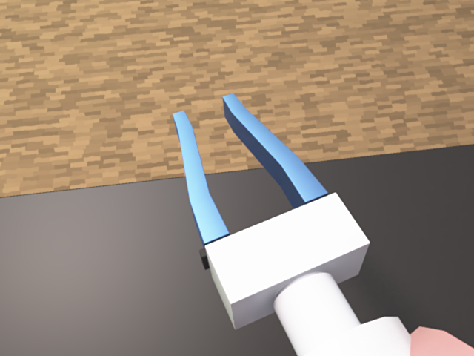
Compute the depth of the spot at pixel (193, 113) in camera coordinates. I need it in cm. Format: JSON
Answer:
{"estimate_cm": 147.3}
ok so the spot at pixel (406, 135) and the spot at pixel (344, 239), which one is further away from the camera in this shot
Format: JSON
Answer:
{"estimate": "spot at pixel (406, 135)"}
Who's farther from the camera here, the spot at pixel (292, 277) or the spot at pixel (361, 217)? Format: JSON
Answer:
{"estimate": "spot at pixel (361, 217)"}
